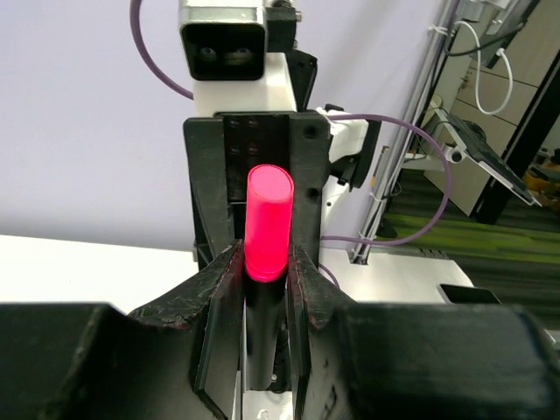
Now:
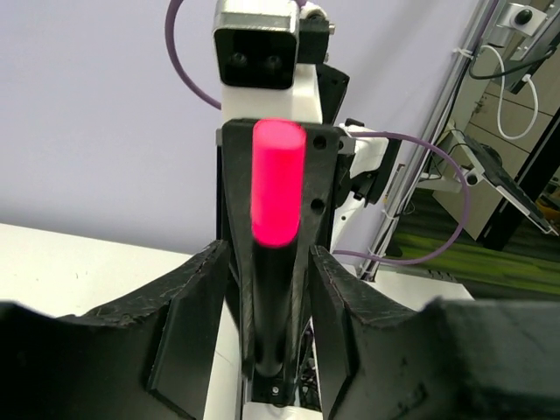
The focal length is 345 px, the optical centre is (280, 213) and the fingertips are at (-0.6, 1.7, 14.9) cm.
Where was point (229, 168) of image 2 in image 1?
[195, 165]
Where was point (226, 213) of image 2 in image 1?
[197, 209]
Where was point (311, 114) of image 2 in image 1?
[284, 102]
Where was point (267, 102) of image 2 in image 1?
[239, 94]
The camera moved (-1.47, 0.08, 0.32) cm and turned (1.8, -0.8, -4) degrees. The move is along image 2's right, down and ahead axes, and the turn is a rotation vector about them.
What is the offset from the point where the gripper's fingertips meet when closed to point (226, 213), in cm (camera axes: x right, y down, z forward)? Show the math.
In image 1: (197, 209)
Lens distortion: small
Corrected for the turn = (197, 209) rotated by (-1.8, 0.8, 4) degrees = (202, 214)
Parallax in x = 202 - 226 = -24 px
Pixels from centre = 202 - 280 = -78 px
Depth = (focal length * move right - pixels from centre * move ahead) / parallax = (345 * (-1.47) - (-78) * 0.32) / (-24) = (-507.15 - (-24.96)) / (-24) = -482.19 / (-24) = 20.1 cm
Right of the camera = (x - centre x) * depth / focal length = (226 - 280) * 20.1 / 345 = -3.1 cm
Down from the camera = (y - centre y) * depth / focal length = (213 - 213) * 20.1 / 345 = 0.0 cm
From the fingertips = (right, down, depth) - fingertips = (-3.1, 0.0, 20.1) - (-0.6, 1.7, 14.9) = (-2.5, -1.7, 5.2) cm
Between the fingers? no
